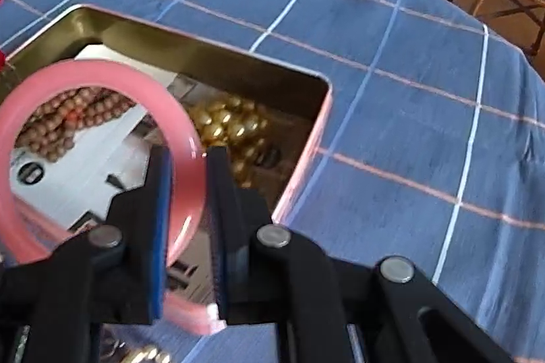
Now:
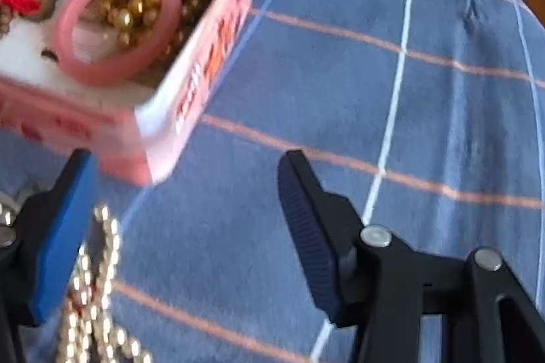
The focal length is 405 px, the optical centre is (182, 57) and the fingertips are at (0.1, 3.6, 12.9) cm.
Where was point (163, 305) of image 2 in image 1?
out of view
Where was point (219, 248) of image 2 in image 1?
out of view
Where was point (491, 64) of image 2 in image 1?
[537, 216]
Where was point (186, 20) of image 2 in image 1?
[253, 160]
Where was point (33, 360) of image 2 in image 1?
out of view
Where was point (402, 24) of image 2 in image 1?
[462, 169]
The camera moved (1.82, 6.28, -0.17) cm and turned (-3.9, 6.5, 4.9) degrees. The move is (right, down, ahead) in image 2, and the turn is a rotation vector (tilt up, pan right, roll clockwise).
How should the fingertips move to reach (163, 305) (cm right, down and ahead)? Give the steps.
In image 1: out of view, so can't triangulate
Depth ≈ 12.9 cm
Right of the camera ≈ -0.7 cm
Down from the camera ≈ 9.2 cm
Offset = (right, down, depth) - fingertips = (-0.7, 9.2, 12.9) - (0.1, 3.6, 12.9) = (-0.8, 5.6, 0.0) cm
Is that point where the fingertips would close? no
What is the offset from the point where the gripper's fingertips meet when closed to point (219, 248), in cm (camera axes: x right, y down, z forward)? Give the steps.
In image 1: out of view, so can't triangulate
Depth ≈ 14.5 cm
Right of the camera ≈ 1.5 cm
Down from the camera ≈ 7.5 cm
Offset = (right, down, depth) - fingertips = (1.5, 7.5, 14.5) - (0.1, 3.6, 12.9) = (1.4, 3.9, 1.6) cm
Is that point where the fingertips would close? no
